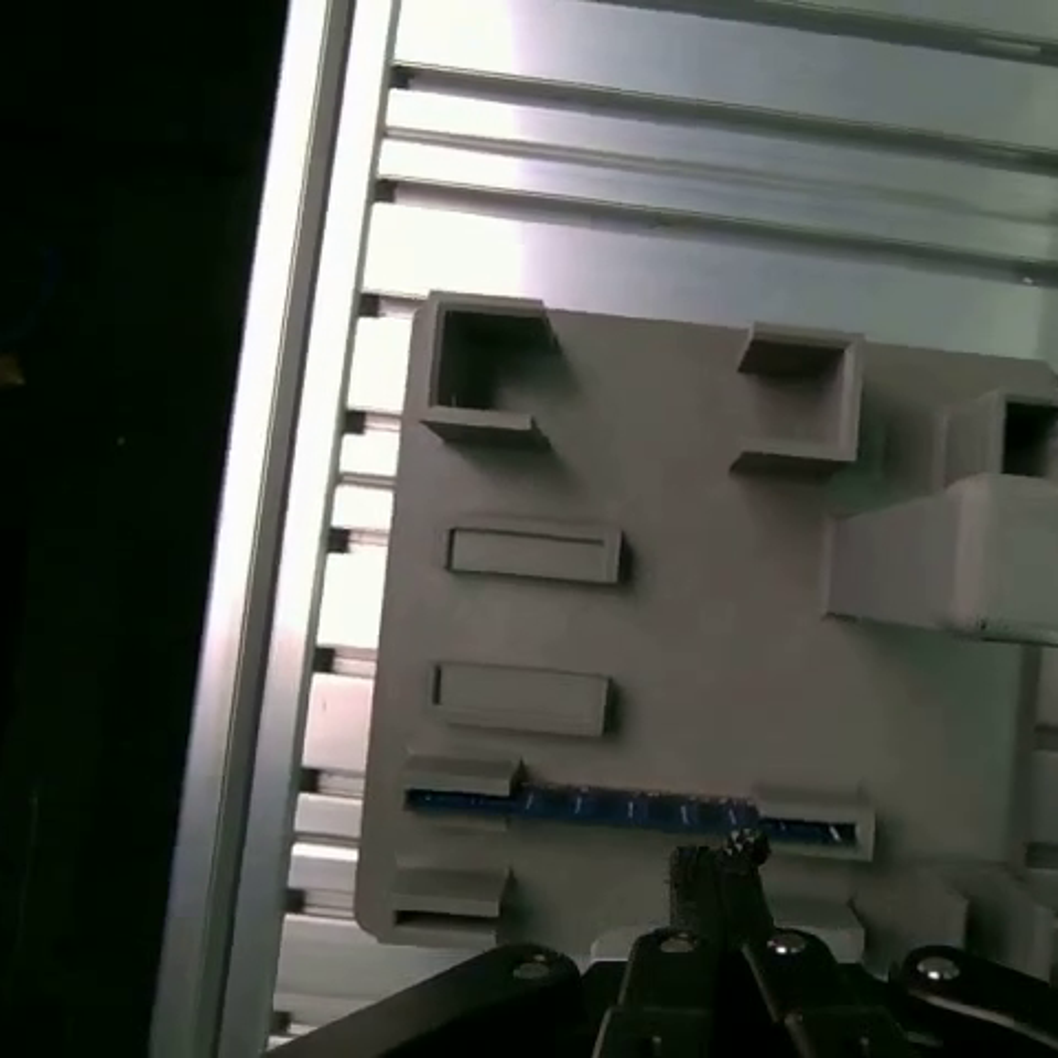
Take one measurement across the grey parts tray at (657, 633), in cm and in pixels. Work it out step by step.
Real size ≈ 21.1 cm
Opposite edges: (384, 614), (1022, 679)
Apparent size = sqrt((1022 - 384)^2 + (679 - 614)^2) = 641 px
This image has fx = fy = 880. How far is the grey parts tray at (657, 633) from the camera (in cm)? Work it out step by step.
Depth = focal length * real size / apparent size = 880 * 21.1 / 641 = 29.0 cm
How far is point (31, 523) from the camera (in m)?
1.052
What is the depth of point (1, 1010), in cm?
103.0
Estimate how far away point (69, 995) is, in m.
1.034
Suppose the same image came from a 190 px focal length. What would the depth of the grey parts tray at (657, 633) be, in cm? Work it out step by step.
Depth = focal length * real size / apparent size = 190 * 21.1 / 641 = 6.3 cm
